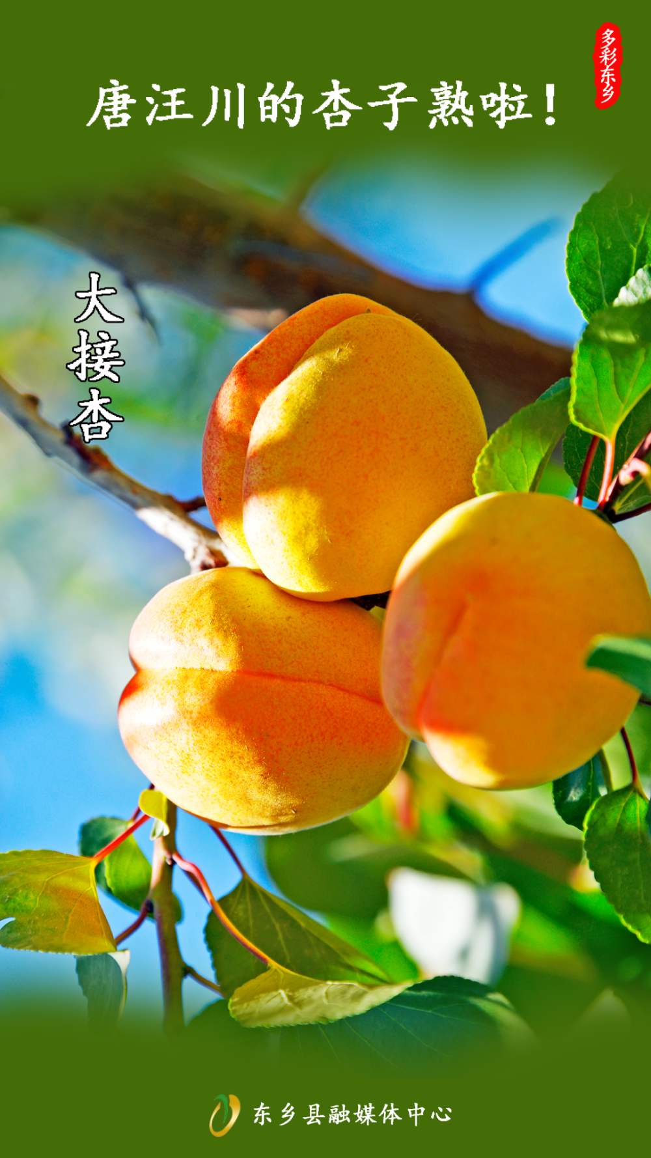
The ripe apricot at (340,447) — how wide is it in reality, in centimetres? Round it.
5 cm
Tell me the distance between the camera and the ripe apricot at (340,447). (in centimetres) Round it.
19 cm
